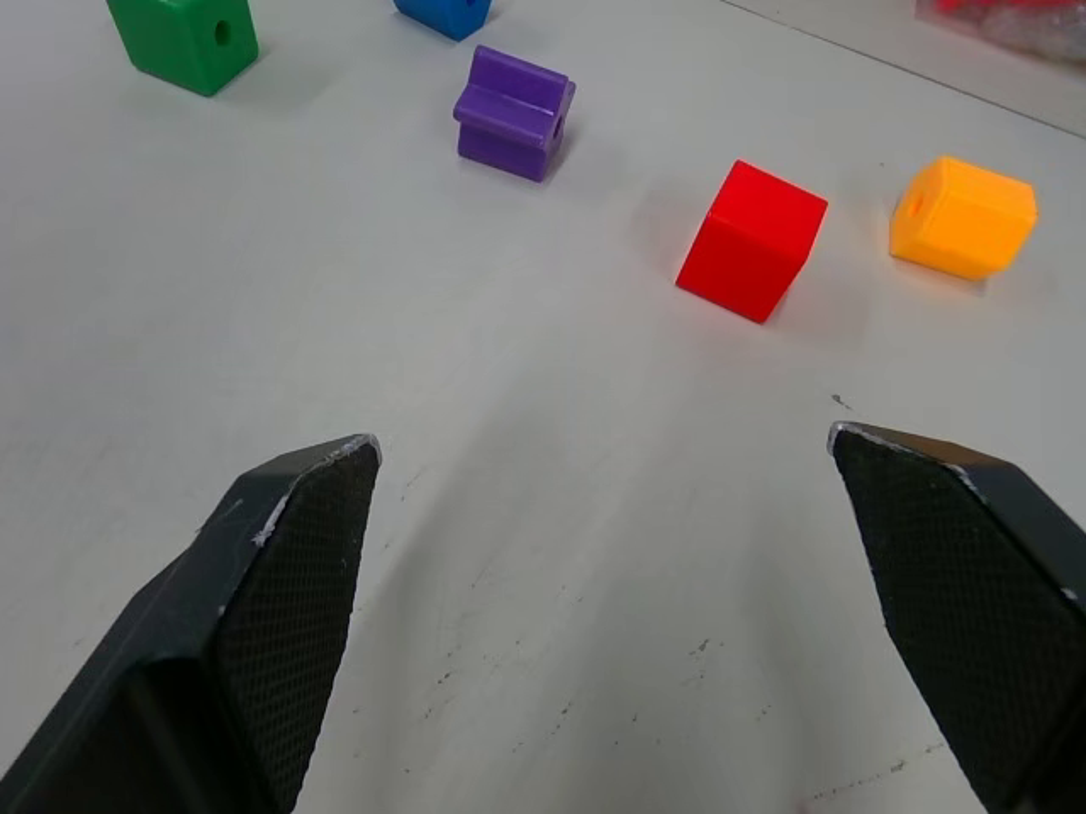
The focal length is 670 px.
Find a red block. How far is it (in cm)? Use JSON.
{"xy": [750, 239], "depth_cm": 18.3}
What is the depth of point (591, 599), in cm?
14.9
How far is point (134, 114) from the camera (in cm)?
21.8
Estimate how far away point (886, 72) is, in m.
0.31
